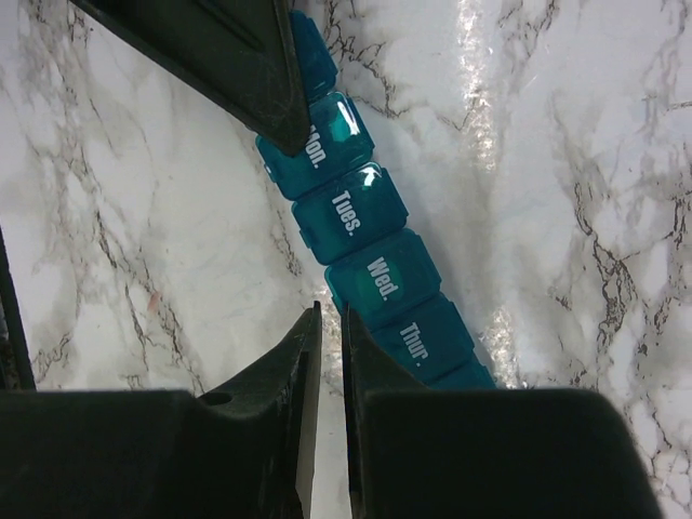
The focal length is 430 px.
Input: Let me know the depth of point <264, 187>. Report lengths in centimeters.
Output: 19.6 cm or so.
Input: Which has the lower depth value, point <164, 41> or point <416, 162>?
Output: The nearer one is point <164, 41>.
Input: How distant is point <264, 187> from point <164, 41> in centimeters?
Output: Approximately 7.5 cm.
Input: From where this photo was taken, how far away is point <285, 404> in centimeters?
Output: Estimated at 7.5 cm.
